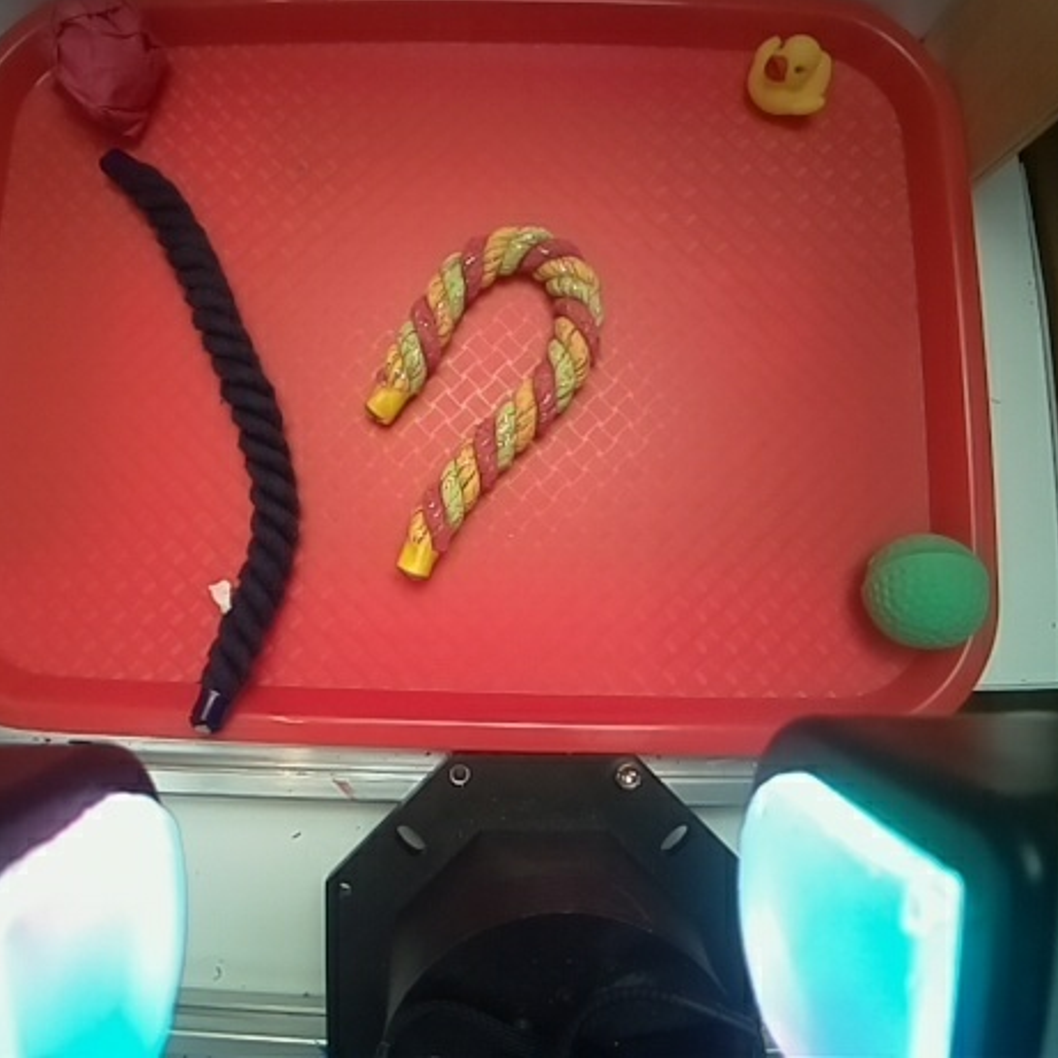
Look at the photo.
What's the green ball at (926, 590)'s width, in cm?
roughly 4.3 centimeters

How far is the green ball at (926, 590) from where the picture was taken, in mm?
That's 264 millimeters.

